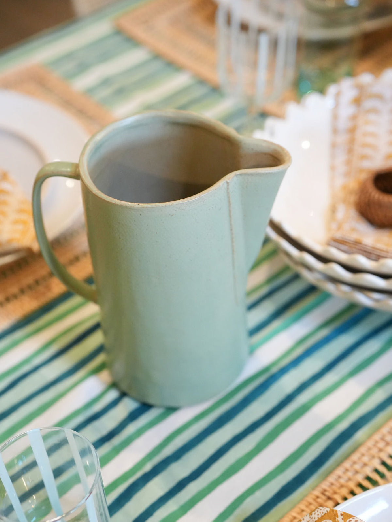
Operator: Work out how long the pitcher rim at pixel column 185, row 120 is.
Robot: I'd say 145 millimetres.
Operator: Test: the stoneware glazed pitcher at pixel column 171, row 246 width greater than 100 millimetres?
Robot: Yes.
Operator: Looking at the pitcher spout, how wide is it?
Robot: About 33 millimetres across.
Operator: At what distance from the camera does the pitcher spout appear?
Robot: 610 millimetres or so.
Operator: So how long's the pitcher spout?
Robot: Maybe 94 millimetres.
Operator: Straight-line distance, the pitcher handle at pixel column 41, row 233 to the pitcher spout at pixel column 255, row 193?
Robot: ~172 millimetres
